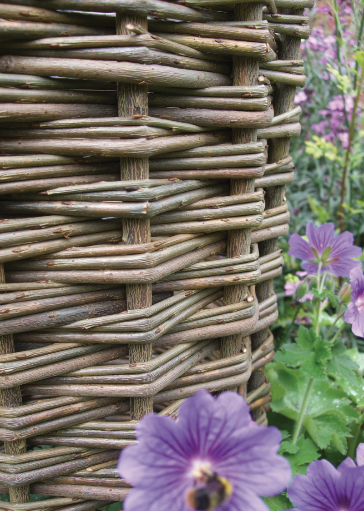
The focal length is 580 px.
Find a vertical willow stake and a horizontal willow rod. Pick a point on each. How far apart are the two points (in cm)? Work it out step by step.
Vertical willow stake: at (134, 227), depth ≈ 35.3 cm
Horizontal willow rod: at (131, 57), depth ≈ 33.2 cm
Gap in the image plane ≈ 9.5 cm
Depth gap = 35.3 − 33.2 = 2.1 cm
Total distance = √(gap in the image plane² + depth gap²) = √(9.5² + 2.1²) = 9.7 cm
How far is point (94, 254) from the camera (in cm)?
35.2
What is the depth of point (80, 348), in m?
0.366
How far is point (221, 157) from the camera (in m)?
0.375
